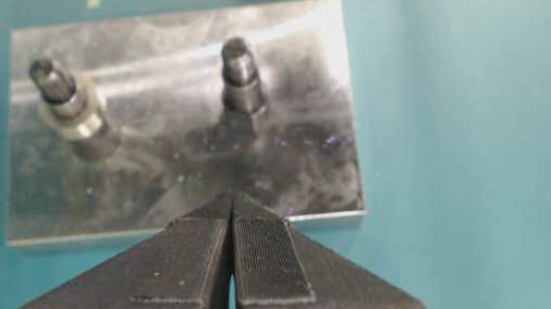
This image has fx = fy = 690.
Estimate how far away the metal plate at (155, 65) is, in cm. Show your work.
Physical size: about 14.8 cm
Edges: (9, 138), (352, 106)
Size in pixels = sqrt((352 - 9)^2 + (138 - 106)^2) = 344 px
Distance = focal length * physical size / size in pixels = 690 * 14.8 / 344 = 29.7 cm
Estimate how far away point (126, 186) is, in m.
0.290
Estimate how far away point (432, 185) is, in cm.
30.3
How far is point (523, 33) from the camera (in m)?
0.320
